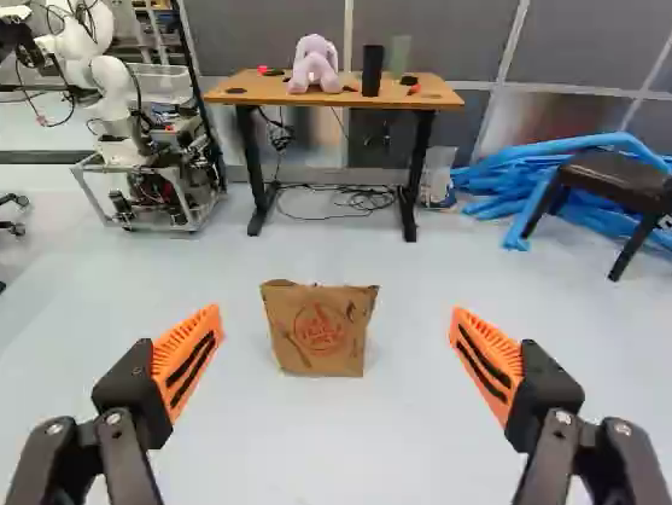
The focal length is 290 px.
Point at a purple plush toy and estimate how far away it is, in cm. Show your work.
Pixel: (315, 62)
Endpoints: (313, 34), (314, 85)
Size in the image = sqrt((314 - 313)^2 + (85 - 34)^2) = 51 px
Physical size ≈ 20.7 cm
Distance = focal length * physical size / size in the image = 290 * 20.7 / 51 = 117.7 cm
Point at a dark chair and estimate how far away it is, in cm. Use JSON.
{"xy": [631, 181], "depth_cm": 118.0}
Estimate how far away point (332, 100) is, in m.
1.099
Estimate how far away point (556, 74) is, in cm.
150.4
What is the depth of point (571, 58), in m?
1.453
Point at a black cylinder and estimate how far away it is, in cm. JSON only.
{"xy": [373, 69], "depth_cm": 112.3}
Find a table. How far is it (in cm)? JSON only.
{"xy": [264, 94], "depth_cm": 110.7}
